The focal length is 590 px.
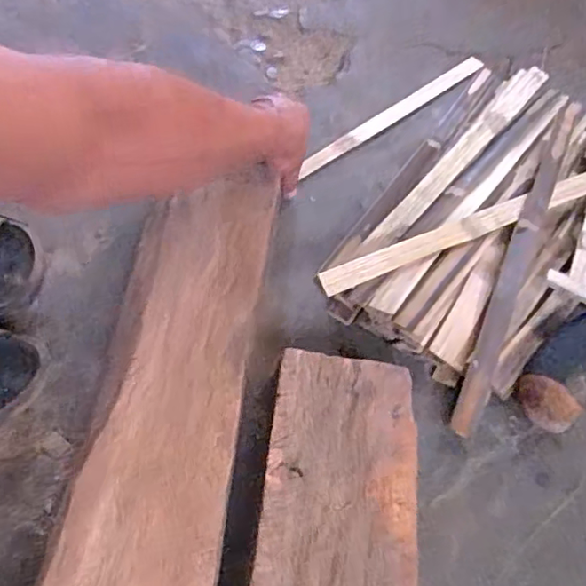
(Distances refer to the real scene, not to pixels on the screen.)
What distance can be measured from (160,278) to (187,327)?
54 millimetres

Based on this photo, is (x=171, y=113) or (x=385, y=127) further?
(x=385, y=127)

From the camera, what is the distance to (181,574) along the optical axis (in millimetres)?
372

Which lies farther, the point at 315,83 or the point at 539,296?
the point at 315,83

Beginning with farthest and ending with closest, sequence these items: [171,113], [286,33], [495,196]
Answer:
[286,33] → [495,196] → [171,113]

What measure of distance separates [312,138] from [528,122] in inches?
9.27

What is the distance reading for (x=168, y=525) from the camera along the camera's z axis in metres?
0.39

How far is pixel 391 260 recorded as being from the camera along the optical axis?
0.55m

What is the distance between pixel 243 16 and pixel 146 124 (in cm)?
55.2

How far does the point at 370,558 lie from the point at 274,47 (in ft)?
2.03

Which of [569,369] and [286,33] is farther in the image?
[286,33]

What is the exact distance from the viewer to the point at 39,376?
0.47 m

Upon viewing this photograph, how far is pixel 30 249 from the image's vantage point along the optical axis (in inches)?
21.38

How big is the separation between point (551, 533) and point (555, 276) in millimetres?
228

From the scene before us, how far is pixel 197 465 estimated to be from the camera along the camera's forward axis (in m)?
0.41

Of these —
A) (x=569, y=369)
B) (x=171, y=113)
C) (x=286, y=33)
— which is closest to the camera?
(x=171, y=113)

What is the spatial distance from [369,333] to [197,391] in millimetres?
185

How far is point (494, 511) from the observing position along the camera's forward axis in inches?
18.86

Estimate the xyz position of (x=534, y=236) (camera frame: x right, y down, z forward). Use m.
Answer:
(0.233, -0.053, 0.606)

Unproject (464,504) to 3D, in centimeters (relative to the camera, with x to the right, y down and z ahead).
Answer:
(13.6, 17.1, 48.0)

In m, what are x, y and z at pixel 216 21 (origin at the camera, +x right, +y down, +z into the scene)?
(-0.103, -0.349, 0.786)

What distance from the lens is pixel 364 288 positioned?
1.803ft

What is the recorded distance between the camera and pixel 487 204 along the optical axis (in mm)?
614
